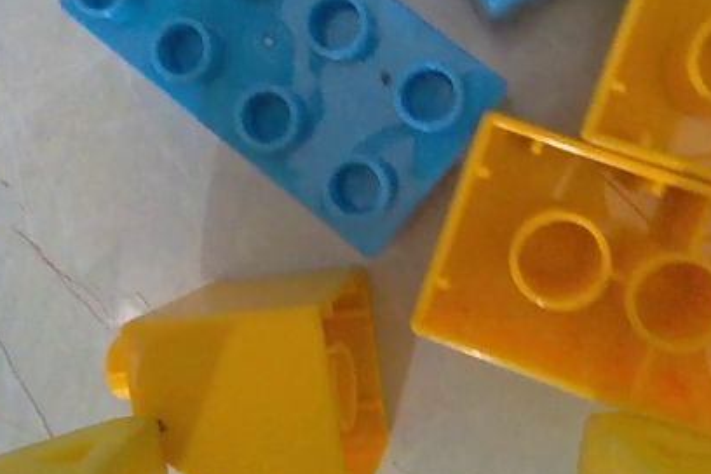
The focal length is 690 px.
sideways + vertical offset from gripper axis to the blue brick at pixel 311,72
left by 8 millimeters, then up by 45 millimeters
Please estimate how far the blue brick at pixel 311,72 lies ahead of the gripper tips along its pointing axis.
26 millimeters
